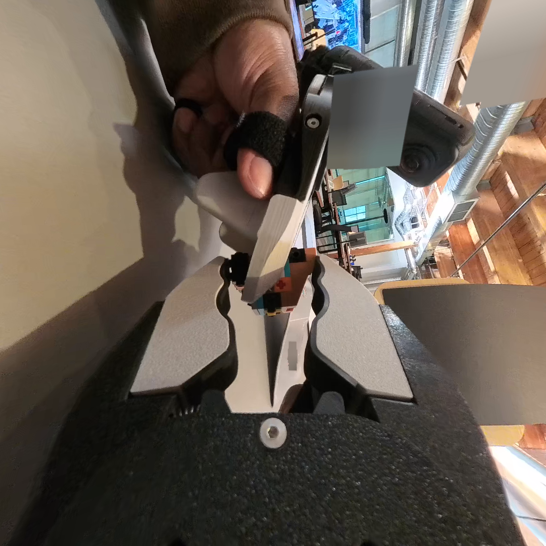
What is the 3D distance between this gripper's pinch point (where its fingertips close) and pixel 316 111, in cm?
8.0

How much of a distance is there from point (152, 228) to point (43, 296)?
0.216ft

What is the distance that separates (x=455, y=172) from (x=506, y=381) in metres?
4.190

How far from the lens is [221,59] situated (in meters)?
0.132

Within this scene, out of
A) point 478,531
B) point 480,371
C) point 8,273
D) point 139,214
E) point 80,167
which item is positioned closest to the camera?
point 478,531

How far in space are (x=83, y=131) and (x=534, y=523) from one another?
210.73 inches

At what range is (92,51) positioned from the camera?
4.77 inches

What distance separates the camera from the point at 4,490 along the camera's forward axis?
7.1 centimetres

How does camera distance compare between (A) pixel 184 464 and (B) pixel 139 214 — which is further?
(B) pixel 139 214

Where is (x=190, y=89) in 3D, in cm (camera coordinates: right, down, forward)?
(-5.3, -11.8, 14.7)

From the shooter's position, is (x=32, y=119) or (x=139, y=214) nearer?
(x=32, y=119)

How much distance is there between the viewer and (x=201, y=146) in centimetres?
14.9

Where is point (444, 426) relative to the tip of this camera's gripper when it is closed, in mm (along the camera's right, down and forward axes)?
(42, 45, -89)

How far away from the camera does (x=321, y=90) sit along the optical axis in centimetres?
12.0

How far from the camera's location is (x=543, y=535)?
2.721 metres

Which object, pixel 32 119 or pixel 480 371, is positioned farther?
pixel 480 371

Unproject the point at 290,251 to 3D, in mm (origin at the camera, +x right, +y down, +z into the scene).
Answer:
(9, -11, 117)

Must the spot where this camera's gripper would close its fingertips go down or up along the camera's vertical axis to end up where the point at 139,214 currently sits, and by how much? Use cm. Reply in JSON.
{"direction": "up", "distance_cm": 2.6}

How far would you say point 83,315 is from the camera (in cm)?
9.9

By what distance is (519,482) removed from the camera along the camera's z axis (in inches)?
126.50

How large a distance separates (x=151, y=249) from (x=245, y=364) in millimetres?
140

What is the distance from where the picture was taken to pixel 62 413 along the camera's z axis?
0.087 metres

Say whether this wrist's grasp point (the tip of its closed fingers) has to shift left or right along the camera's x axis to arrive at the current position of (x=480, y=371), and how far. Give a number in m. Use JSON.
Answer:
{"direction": "right", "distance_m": 0.439}

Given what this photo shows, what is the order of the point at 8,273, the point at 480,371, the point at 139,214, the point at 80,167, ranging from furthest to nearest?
the point at 480,371
the point at 139,214
the point at 80,167
the point at 8,273

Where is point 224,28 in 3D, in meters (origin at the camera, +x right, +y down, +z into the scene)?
(-0.026, -0.133, 0.125)

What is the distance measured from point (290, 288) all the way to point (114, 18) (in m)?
0.193

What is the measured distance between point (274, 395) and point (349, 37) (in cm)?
701.5
